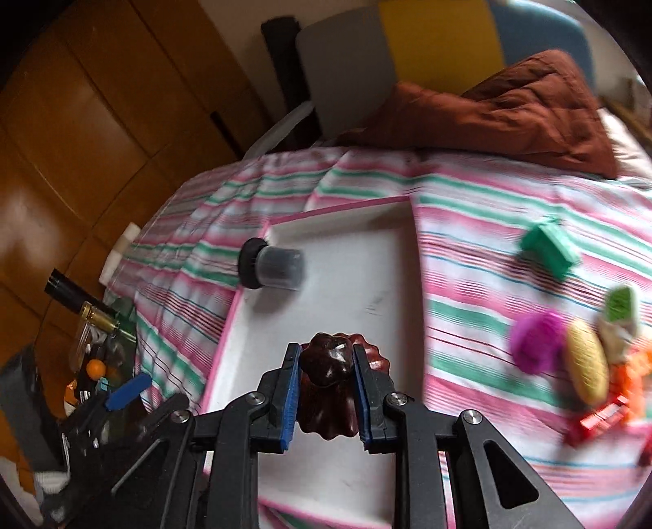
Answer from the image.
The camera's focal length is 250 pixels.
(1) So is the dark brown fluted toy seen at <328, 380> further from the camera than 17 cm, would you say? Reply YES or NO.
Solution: NO.
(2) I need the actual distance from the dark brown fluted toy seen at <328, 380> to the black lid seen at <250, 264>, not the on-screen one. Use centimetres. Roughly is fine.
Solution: 18
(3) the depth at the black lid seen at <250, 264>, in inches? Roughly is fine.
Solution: 10
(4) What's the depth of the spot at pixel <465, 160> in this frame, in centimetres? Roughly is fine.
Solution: 29
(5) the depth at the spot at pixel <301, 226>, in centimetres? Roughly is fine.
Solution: 30
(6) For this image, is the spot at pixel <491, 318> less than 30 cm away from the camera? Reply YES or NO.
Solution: YES.
